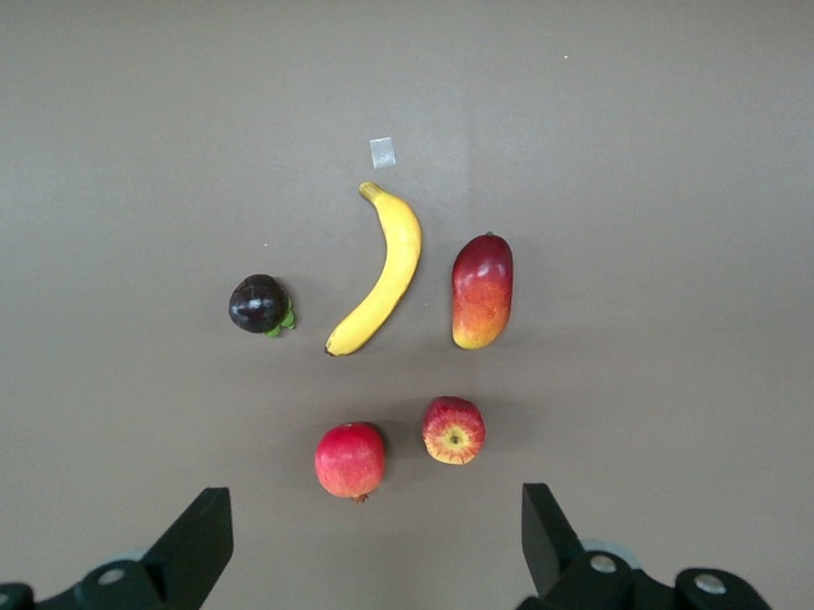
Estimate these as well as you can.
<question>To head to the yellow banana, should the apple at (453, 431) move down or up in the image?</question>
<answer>Up</answer>
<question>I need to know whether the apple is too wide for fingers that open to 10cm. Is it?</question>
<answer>No</answer>
